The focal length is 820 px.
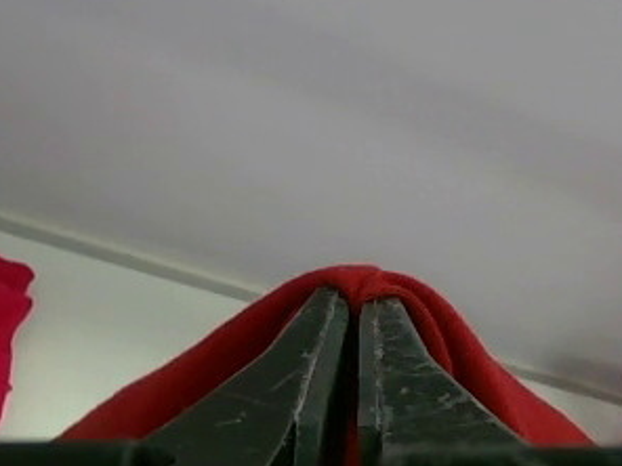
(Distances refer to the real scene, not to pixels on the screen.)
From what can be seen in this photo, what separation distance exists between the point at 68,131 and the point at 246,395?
28.25 inches

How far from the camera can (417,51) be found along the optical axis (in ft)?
2.413

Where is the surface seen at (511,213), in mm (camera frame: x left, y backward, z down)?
(-212, -851, -21)

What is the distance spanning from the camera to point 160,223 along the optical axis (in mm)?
838

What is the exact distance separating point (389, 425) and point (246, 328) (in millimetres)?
70

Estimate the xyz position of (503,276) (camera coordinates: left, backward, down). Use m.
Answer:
(-0.214, -0.902, 0.048)

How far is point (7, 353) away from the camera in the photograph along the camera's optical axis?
0.647 metres

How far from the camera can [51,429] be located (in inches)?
25.00

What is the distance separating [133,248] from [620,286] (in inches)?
21.37

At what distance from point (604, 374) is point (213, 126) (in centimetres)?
58.8

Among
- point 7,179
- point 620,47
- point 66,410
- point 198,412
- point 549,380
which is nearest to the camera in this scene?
point 198,412

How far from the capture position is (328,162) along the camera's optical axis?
80.3cm

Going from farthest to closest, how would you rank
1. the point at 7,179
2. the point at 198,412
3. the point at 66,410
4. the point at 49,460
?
the point at 7,179, the point at 66,410, the point at 198,412, the point at 49,460

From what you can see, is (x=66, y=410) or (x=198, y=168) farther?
(x=198, y=168)

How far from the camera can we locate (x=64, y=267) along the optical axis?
773 millimetres

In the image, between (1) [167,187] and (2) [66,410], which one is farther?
(1) [167,187]

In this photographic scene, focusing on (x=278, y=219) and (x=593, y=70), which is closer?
(x=593, y=70)

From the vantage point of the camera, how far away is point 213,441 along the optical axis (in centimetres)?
8.1

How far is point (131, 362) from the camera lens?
717 mm

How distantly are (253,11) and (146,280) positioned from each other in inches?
10.86

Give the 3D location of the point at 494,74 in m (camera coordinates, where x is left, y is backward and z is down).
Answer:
(-0.172, -0.752, -0.148)

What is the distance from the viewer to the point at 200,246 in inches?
33.76

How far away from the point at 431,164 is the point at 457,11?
0.161m
